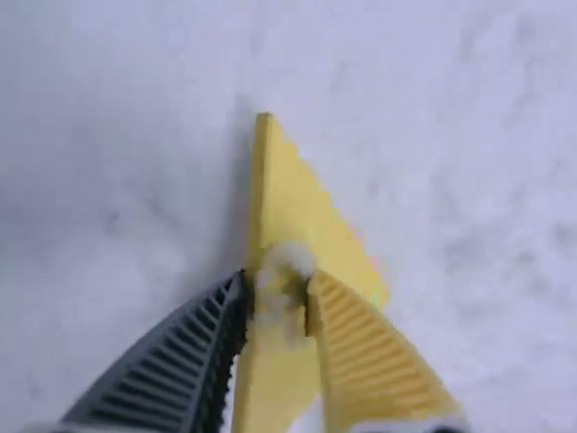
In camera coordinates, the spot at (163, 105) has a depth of 0.108 m.
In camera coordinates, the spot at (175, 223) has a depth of 0.122 m.
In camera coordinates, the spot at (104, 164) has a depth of 0.114 m.
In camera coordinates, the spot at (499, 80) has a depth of 0.107 m.
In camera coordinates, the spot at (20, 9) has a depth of 0.098 m.
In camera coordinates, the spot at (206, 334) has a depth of 0.100 m.
